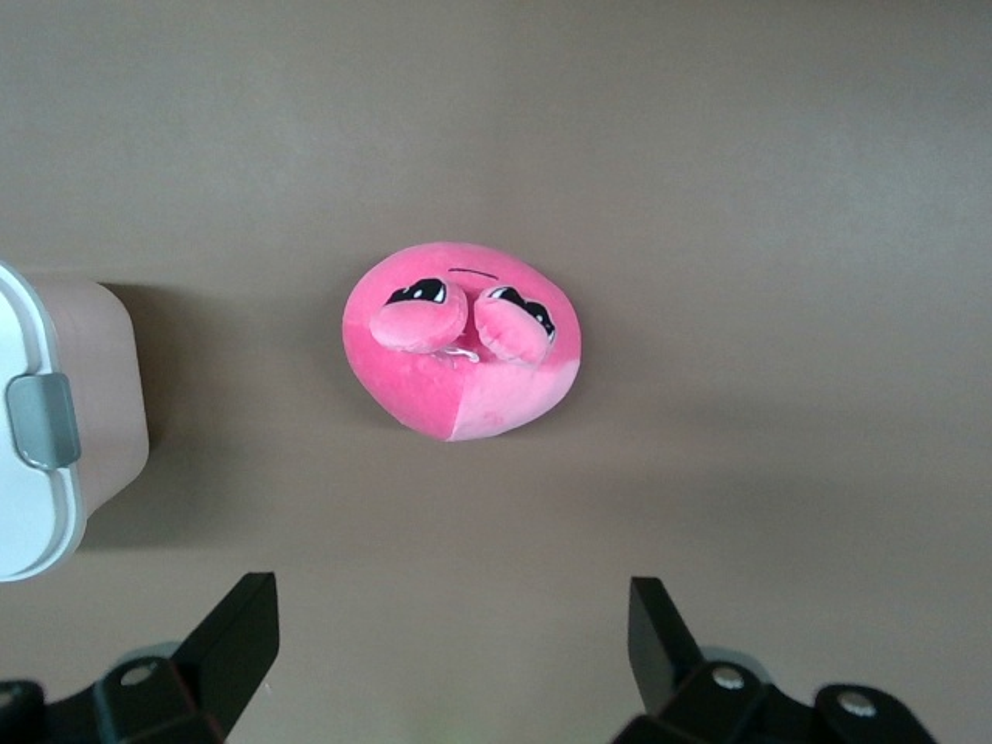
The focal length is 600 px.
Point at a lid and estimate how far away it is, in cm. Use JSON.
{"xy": [42, 515], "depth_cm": 42.1}
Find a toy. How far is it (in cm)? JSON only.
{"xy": [462, 341], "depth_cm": 40.0}
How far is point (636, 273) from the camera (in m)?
0.531
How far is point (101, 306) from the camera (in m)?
0.494
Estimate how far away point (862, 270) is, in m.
0.528
